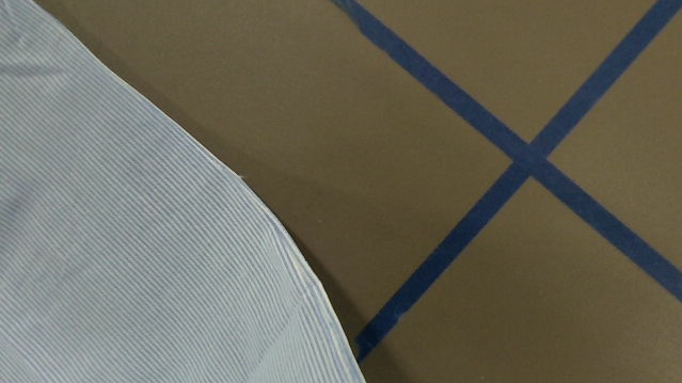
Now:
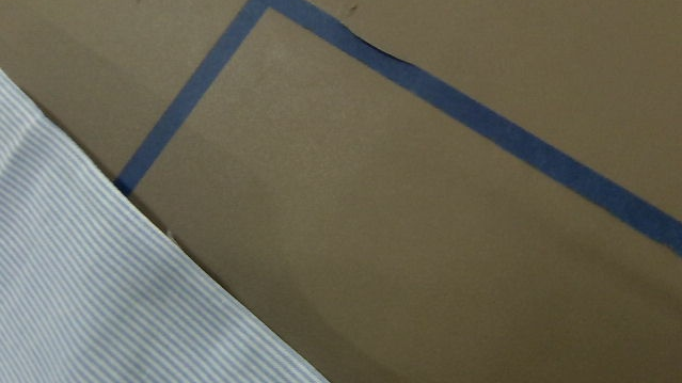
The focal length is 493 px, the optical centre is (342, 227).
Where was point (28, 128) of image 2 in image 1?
out of view
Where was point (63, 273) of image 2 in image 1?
out of view
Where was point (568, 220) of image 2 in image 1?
out of view
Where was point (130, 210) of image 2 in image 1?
out of view
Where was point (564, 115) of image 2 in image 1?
out of view
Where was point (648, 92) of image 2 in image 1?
out of view
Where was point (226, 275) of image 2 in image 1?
out of view
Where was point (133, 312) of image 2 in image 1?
out of view
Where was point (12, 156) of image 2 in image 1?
out of view
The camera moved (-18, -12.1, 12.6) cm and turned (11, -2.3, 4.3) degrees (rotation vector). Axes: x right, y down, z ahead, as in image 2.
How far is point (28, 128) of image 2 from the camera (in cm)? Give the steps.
Same point in image 1: out of view, so can't triangulate
Depth: about 20.5 cm
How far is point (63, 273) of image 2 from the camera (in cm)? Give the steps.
Same point in image 1: out of view, so can't triangulate
Depth: about 19.0 cm
